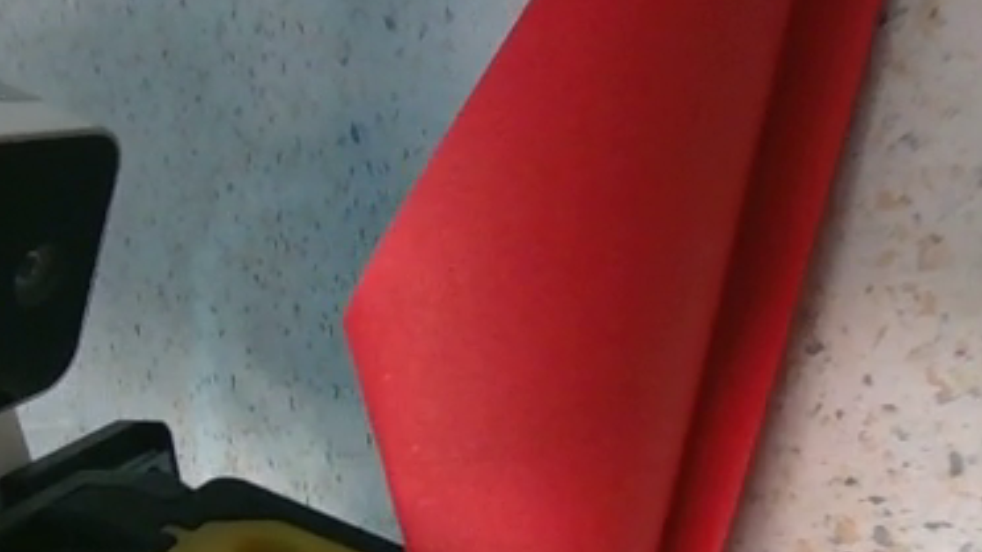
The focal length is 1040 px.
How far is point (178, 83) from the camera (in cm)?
29.1
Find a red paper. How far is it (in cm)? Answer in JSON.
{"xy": [576, 297], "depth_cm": 12.5}
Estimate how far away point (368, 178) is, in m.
0.225
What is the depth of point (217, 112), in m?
0.275
